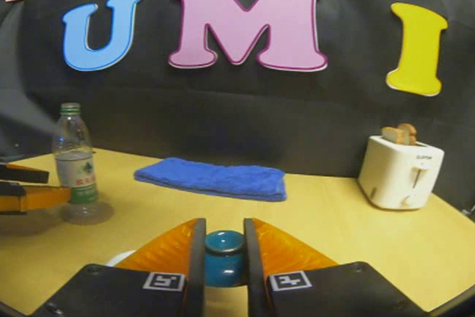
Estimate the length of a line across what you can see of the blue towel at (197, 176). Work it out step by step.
True size: about 35.8 cm
Edge pixels: (136, 171), (284, 185)
Size in the image = sqrt((284 - 136)^2 + (185 - 171)^2) = 149 px
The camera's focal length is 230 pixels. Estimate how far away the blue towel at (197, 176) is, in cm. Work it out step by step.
Distance = focal length * true size / size in the image = 230 * 35.8 / 149 = 55.3 cm
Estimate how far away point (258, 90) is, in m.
0.589
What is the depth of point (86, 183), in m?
0.310
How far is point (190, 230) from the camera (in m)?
0.126
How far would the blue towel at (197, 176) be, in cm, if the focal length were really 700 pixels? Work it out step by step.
Distance = focal length * true size / size in the image = 700 * 35.8 / 149 = 168.2 cm
